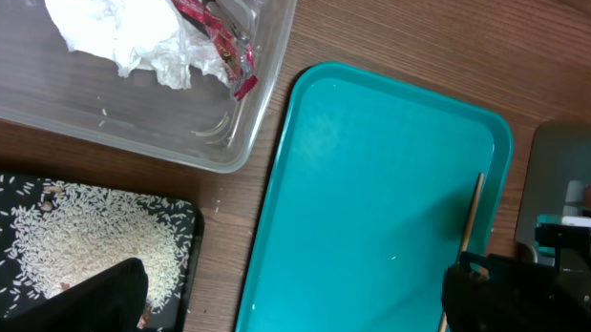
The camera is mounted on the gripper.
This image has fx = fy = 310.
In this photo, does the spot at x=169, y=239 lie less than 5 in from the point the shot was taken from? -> No.
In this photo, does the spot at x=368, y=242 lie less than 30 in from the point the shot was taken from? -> Yes.
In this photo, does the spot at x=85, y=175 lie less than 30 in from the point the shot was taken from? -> Yes.
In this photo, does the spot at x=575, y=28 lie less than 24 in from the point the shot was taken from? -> Yes.
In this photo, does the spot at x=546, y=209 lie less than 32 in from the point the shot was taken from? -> Yes.
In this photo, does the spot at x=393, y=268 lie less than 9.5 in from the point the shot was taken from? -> No.
